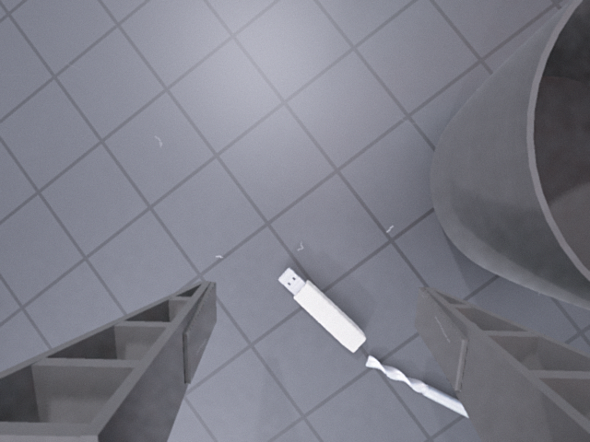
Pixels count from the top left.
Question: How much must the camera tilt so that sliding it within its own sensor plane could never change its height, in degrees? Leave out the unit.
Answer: 4

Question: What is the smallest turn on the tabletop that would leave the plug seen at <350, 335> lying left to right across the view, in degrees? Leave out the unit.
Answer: 43

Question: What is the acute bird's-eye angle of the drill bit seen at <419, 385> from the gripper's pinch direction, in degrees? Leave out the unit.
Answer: 24

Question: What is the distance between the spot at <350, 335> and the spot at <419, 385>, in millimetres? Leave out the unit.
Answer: 45

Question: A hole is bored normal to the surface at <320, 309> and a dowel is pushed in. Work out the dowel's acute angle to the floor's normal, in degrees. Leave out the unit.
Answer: 0

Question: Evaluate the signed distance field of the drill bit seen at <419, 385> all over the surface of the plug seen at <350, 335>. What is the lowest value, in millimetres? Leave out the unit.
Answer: 9

